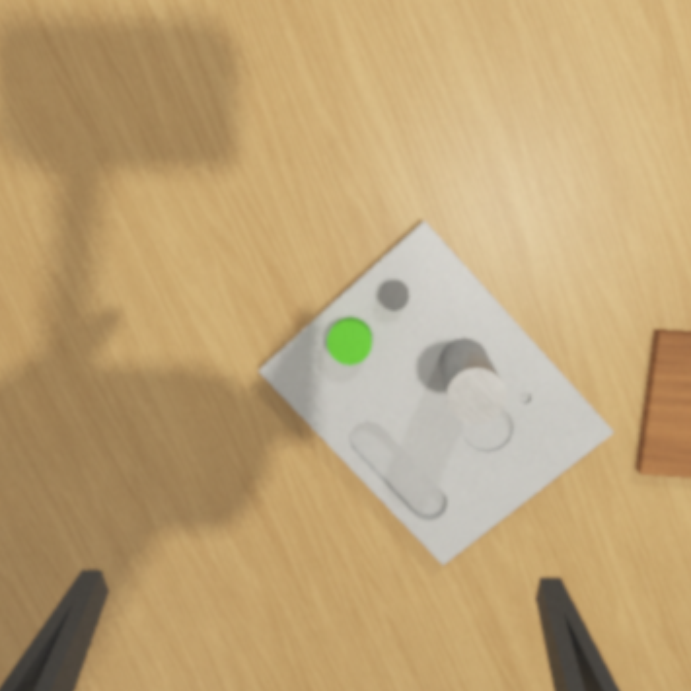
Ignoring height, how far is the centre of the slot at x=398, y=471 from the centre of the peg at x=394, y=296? 4 inches
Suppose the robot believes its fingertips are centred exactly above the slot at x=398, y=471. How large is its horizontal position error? 4 inches
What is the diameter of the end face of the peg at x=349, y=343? 1 inch
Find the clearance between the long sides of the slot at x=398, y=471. 1 inch
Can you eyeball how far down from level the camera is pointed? 76°
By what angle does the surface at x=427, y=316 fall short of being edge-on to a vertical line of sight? 90°
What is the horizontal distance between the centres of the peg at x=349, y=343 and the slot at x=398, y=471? 3 inches
